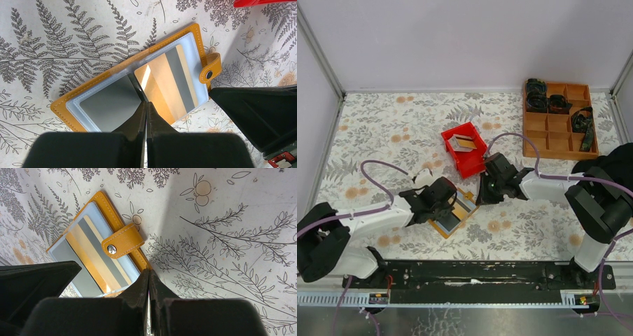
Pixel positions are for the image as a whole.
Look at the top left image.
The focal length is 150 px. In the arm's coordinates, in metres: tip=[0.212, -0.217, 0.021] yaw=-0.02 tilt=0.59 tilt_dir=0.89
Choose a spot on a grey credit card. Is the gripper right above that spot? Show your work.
Grey credit card: at (106, 101)
Spot straight below the gripper: (141, 96)
Gap right in the image: about -0.038 m
Gap up in the image: about 0.008 m (as if seen from straight overhead; perspective puts the point's pixel below the landing spot)
Image right, in the arm's axes = (cos(yaw), sin(yaw)) = (cos(-0.02), sin(-0.02)) = (1.000, -0.020)
Image up, in the arm's axes = (-sin(yaw), cos(yaw)) = (0.020, 1.000)
Move = gap right * image right + gap up * image up = -0.038 * (1.000, -0.020) + 0.008 * (0.020, 1.000) = (-0.038, 0.009) m
New position = tip + move = (0.212, -0.217) + (-0.038, 0.009) = (0.174, -0.208) m
Distance to move = sqrt((-0.038)^2 + 0.009^2) = 0.039 m
Lined up (within 0.02 m)? 0.039 >= 0.02, so no
